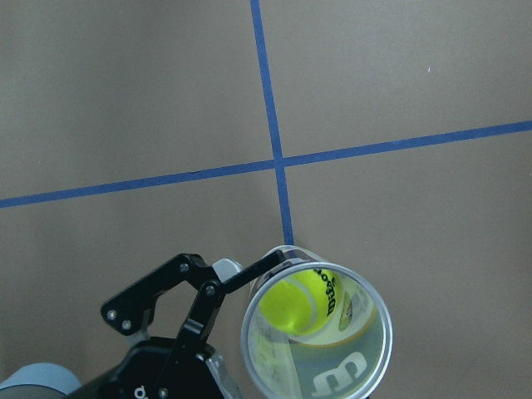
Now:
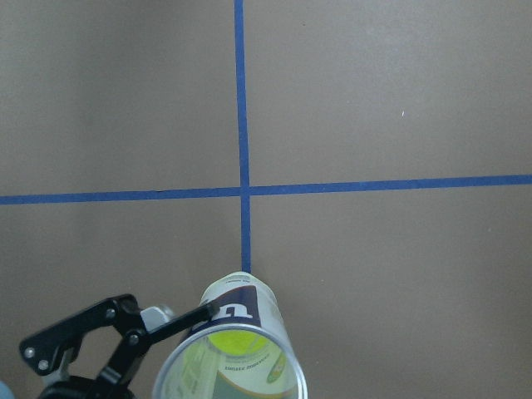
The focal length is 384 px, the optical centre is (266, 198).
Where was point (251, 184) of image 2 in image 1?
[284, 156]
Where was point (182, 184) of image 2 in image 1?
[216, 163]
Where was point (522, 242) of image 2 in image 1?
out of view
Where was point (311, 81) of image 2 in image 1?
[333, 48]
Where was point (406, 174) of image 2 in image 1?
[439, 129]
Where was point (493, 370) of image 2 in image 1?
out of view
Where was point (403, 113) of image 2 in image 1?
[429, 69]
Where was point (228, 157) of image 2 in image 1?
[258, 131]
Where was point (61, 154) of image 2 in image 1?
[94, 146]
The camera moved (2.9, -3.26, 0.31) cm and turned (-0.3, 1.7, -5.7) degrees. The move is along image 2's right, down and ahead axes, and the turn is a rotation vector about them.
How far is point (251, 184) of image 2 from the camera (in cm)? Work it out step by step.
In image 1: (284, 156)
Lens distortion: small
With the camera's turn undone = (284, 156) rotated by (0.3, -1.7, 5.7) degrees = (277, 155)
Parallax in y = 155 - 184 = -29 px
Pixels from centre = 155 - 198 = -43 px
Depth = (focal length * move down - pixels from centre * move ahead) / parallax = (384 * (-3.26) - (-43) * 0.31) / (-29) = (-1251.84 - (-13.33)) / (-29) = -1238.51 / (-29) = 42.7 cm
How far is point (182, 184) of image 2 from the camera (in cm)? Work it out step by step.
In image 1: (216, 163)
Lens distortion: small
With the camera's turn undone = (216, 163) rotated by (0.3, -1.7, 5.7) degrees = (208, 155)
Parallax in y = 155 - 184 = -29 px
Pixels from centre = 155 - 198 = -43 px
Depth = (focal length * move down - pixels from centre * move ahead) / parallax = (384 * (-3.26) - (-43) * 0.31) / (-29) = (-1251.84 - (-13.33)) / (-29) = -1238.51 / (-29) = 42.7 cm
